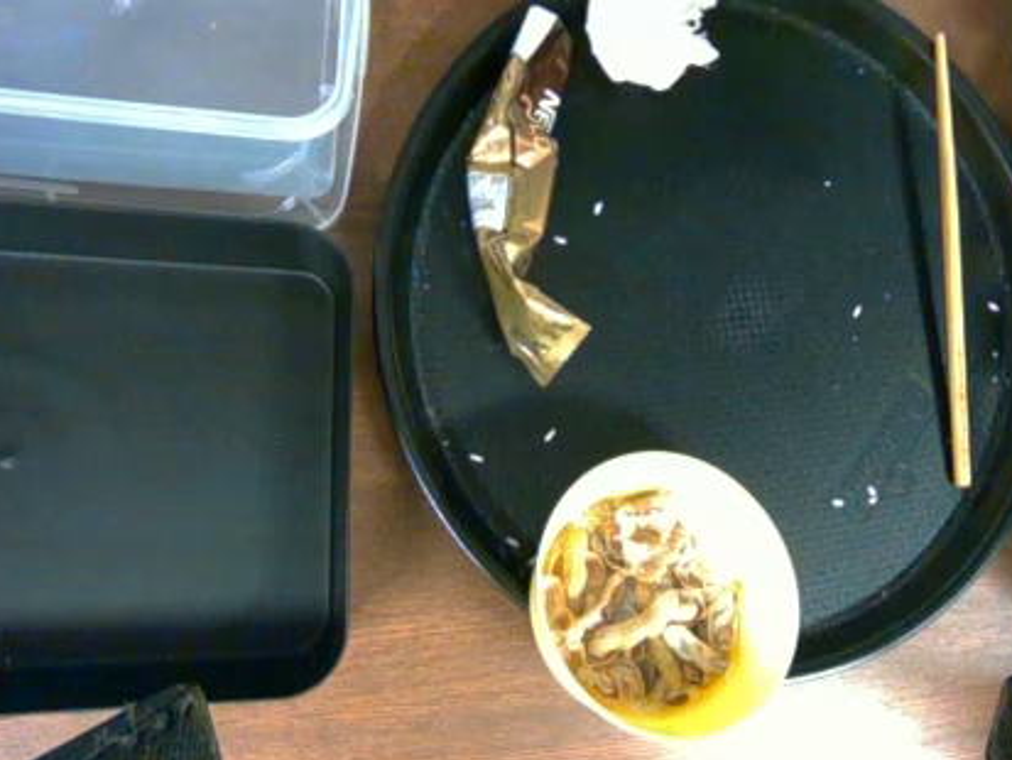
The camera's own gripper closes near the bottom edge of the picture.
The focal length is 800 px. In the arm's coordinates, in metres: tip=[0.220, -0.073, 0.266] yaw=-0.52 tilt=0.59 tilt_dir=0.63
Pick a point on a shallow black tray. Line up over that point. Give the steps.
Shallow black tray: pixel (72, 442)
Where the gripper would land: (445, 560)
Error right in the picture ~ -0.153 m
Error up in the picture ~ 0.048 m
Picture right, in the arm's axes = (cos(yaw), sin(yaw)) = (cos(-0.52), sin(-0.52)) = (0.868, -0.497)
Picture up, in the arm's axes = (-sin(yaw), cos(yaw)) = (0.497, 0.868)
Move = error right * picture right + error up * picture up = -0.153 * (0.868, -0.497) + 0.048 * (0.497, 0.868) = (-0.109, 0.118) m
Goal = tip + move = (0.220, -0.073) + (-0.109, 0.118) = (0.111, 0.045) m
Distance to move = sqrt((-0.109)**2 + 0.118**2) = 0.161 m
Lined up to begin with (within 0.02 m)? 0.161 >= 0.02, so no
